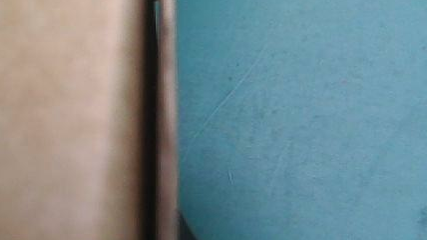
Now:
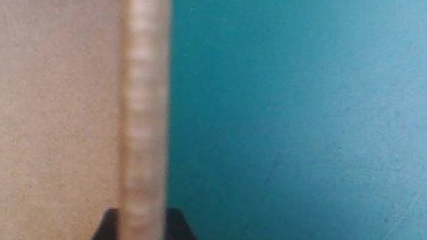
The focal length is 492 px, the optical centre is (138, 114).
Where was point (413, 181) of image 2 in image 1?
[255, 40]
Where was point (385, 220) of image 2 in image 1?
[226, 82]
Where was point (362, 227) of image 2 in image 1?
[202, 91]
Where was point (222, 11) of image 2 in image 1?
out of view
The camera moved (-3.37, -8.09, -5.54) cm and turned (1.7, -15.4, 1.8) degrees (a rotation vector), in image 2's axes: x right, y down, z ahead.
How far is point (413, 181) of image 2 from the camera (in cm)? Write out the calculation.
Match in image 1: (255, 40)
Lens distortion: small
With the camera's turn undone = (255, 40) rotated by (-1.7, 15.4, -1.8) degrees = (405, 41)
Disparity in y = 41 - 181 = -140 px
Pixels from centre = 41 - 114 = -73 px
Depth = (focal length × move down - pixels from centre × move ahead) / disparity = (492 × (-8.09) - (-73) × (-5.54)) / (-140) = (-3980.28 - 404.42) / (-140) = -4384.7 / (-140) = 31.3 cm
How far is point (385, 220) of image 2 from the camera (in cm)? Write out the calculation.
Match in image 1: (226, 82)
Lens distortion: small
With the camera's turn undone = (226, 82) rotated by (-1.7, 15.4, -1.8) degrees = (372, 89)
Disparity in y = 89 - 220 = -131 px
Pixels from centre = 89 - 114 = -25 px
Depth = (focal length × move down - pixels from centre × move ahead) / disparity = (492 × (-8.09) - (-25) × (-5.54)) / (-131) = (-3980.28 - 138.5) / (-131) = -4118.78 / (-131) = 31.4 cm
